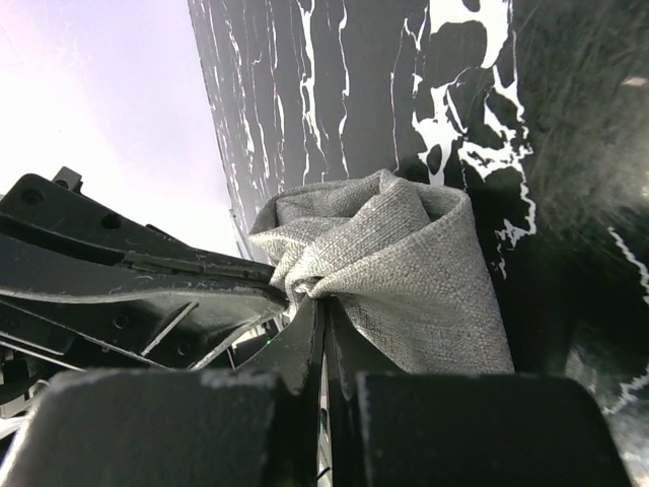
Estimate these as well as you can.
Of the two, the spot at column 571, row 210 and the spot at column 348, row 248, which one is farther back? the spot at column 348, row 248
I'm wondering how far the spot at column 415, row 147 is from the spot at column 35, row 72. ~59.9 cm
The spot at column 35, row 72 or the spot at column 81, row 278, farther from camera? the spot at column 35, row 72
Along the viewing direction, how far away is the spot at column 300, row 146? ~23.5 cm
What's the z-distance of the spot at column 430, row 72 from the camera? ~10.7 cm
Tell me the distance from the camera to the spot at column 415, row 147. ~12.5 cm
